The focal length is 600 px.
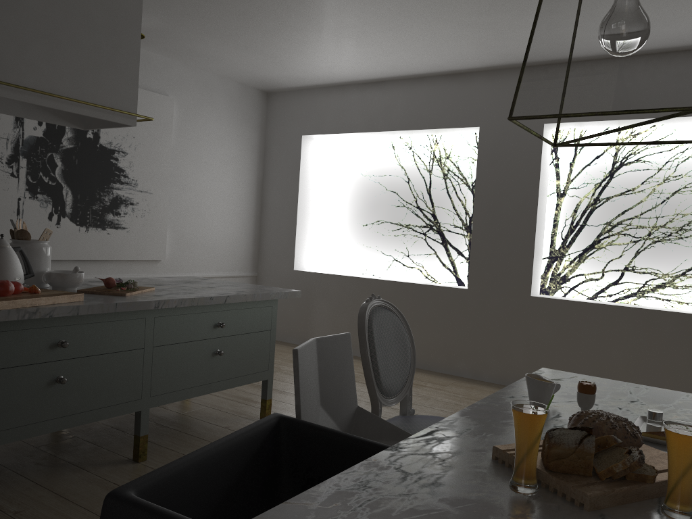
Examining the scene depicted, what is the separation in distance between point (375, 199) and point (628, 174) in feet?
7.13

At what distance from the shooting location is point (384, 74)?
490 centimetres

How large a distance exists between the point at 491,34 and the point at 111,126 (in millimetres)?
2385

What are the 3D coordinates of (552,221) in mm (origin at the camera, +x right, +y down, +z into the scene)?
(1626, -295, 4719)

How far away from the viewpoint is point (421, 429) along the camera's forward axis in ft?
6.83

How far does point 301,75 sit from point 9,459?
3660 millimetres

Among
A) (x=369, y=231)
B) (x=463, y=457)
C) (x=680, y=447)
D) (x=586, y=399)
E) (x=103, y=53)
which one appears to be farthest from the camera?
(x=369, y=231)

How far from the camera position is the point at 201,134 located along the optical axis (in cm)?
517

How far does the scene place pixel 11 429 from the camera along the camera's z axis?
6.97 feet

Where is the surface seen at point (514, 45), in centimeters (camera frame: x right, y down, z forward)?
(112, -142, 398)

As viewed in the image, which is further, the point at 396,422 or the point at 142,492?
the point at 396,422

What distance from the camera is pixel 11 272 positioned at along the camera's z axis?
240 cm

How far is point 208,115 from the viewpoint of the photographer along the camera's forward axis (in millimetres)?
5216

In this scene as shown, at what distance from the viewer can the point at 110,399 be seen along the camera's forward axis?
2455 mm

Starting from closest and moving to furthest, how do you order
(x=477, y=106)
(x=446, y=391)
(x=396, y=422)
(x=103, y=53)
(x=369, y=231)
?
(x=396, y=422), (x=103, y=53), (x=446, y=391), (x=477, y=106), (x=369, y=231)

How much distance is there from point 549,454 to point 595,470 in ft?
0.31

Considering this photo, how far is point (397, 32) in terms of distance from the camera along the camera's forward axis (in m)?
3.88

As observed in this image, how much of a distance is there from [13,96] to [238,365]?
1571 millimetres

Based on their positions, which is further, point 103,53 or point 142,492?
point 103,53

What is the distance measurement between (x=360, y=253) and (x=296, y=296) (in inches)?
97.7

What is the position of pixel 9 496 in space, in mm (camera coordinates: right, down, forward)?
(-1245, 876, 2215)

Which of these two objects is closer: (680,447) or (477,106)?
(680,447)

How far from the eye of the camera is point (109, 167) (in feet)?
14.5
